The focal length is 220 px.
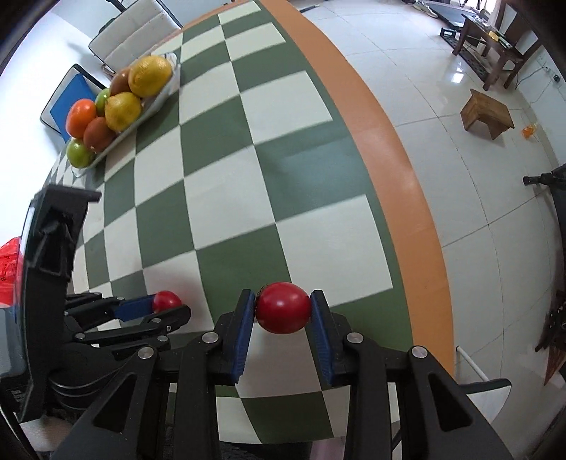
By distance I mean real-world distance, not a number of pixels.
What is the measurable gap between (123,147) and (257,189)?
0.832 ft

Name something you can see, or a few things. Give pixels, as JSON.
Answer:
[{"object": "wooden stool", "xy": [487, 114]}, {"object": "glass tray", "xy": [155, 103]}, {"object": "green fruit", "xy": [80, 152]}, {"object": "red bag", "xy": [9, 268]}]

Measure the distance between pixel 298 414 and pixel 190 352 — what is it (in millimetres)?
168

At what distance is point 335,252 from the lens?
16.9 centimetres

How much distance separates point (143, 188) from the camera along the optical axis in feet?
0.75

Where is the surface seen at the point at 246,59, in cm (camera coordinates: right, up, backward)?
(-4.5, 23.7, -21.0)

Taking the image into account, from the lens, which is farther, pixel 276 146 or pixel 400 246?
pixel 276 146

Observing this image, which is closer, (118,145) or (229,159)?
(229,159)

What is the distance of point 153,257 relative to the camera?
214mm

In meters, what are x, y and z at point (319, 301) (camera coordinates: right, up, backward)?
(0.020, -0.031, -0.106)

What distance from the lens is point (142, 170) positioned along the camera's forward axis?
232mm

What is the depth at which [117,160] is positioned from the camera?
0.829ft

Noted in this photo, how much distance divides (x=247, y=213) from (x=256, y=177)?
34mm

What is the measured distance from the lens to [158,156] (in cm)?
22.6

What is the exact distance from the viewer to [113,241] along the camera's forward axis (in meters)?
0.24

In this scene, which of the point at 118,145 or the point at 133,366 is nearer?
the point at 133,366

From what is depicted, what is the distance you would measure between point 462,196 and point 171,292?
3.533 feet

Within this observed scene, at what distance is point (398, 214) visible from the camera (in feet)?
0.52
